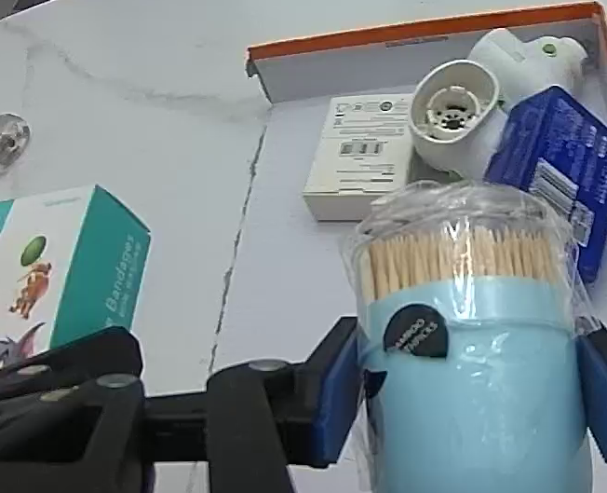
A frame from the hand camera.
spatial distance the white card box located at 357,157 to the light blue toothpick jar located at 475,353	27.5 centimeters.
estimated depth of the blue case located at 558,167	29.6 centimeters.
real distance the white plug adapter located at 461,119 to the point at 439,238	25.3 centimeters.
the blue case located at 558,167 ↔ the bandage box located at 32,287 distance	22.7 centimeters.
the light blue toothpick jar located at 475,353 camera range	10.8 centimeters.
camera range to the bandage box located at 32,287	17.6 centimeters.
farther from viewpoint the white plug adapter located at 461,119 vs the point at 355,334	The white plug adapter located at 461,119.
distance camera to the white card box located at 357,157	37.5 centimeters.
